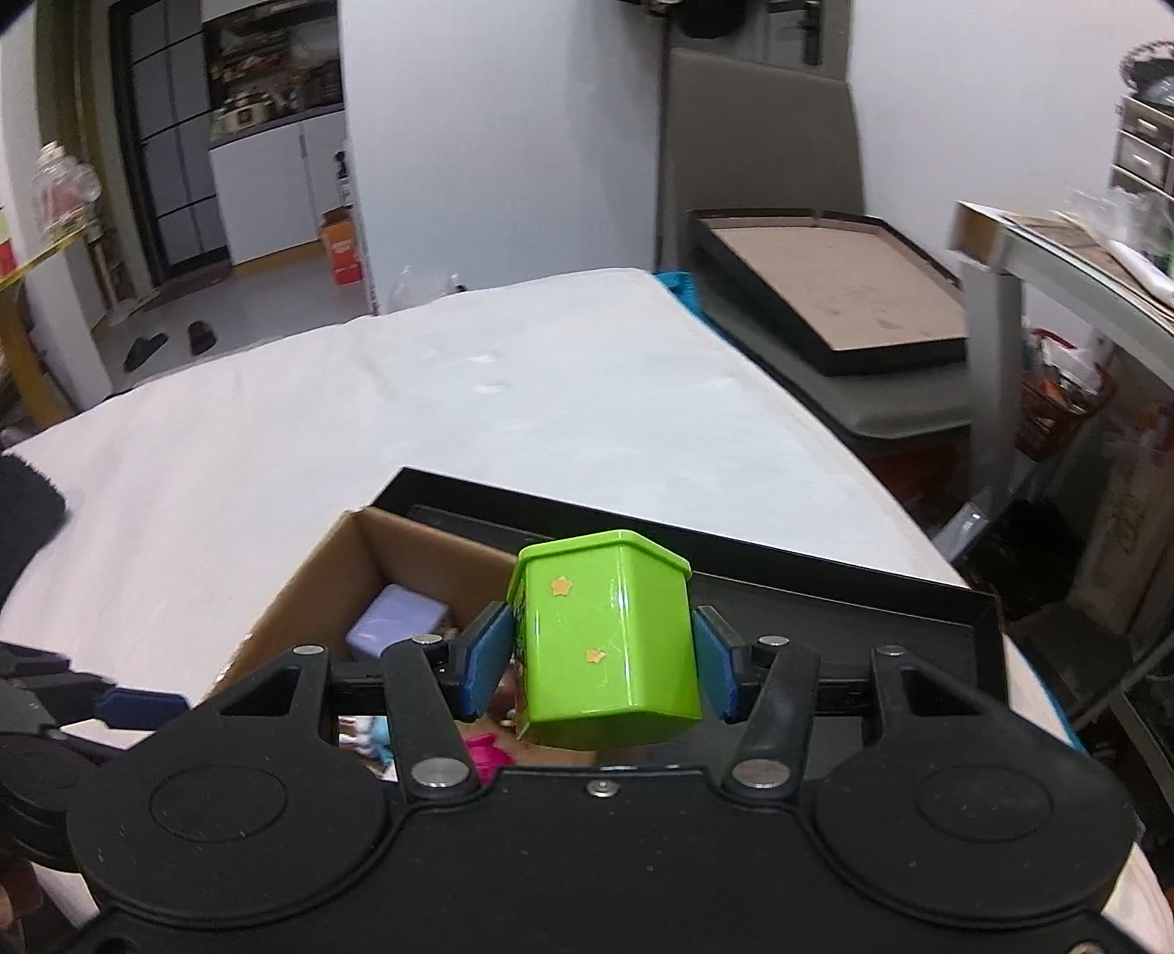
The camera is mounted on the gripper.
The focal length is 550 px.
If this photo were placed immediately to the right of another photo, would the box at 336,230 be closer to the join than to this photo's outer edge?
yes
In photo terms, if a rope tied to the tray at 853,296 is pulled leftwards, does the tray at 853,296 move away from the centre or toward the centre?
toward the centre
